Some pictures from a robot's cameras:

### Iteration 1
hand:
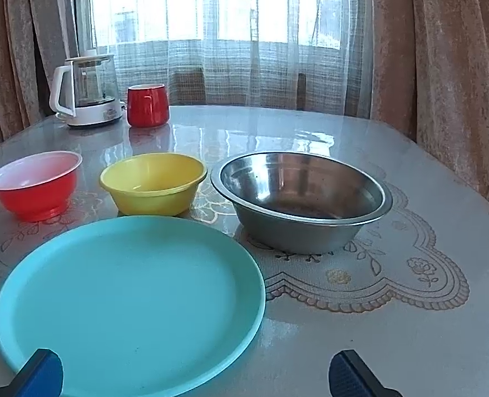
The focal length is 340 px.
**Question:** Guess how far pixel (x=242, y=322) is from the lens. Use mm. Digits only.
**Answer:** 216


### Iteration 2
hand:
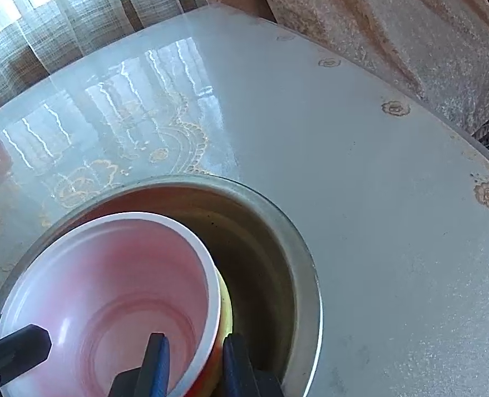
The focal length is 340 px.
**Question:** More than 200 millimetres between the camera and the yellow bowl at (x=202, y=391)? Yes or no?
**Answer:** no

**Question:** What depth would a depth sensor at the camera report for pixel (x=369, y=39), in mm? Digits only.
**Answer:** 805

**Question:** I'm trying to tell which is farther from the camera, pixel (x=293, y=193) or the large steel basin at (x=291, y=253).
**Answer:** pixel (x=293, y=193)

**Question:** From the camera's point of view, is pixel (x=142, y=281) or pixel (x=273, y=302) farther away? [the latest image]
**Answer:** pixel (x=142, y=281)

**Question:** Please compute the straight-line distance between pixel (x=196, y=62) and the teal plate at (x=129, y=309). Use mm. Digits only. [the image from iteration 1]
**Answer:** 1091

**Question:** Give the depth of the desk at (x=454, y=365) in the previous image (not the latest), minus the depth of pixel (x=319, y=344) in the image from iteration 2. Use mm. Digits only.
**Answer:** 89

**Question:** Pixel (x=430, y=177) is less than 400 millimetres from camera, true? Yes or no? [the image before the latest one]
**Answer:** no

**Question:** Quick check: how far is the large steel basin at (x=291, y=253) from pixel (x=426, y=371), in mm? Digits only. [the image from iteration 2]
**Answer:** 91

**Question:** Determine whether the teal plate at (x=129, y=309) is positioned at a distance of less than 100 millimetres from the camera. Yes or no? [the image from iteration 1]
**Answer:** no

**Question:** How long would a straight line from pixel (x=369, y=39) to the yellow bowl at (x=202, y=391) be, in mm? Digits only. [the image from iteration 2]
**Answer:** 933

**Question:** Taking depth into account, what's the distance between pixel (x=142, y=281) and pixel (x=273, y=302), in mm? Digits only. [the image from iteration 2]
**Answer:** 74

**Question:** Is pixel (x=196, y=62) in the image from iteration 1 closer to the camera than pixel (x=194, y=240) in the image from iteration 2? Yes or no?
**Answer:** no

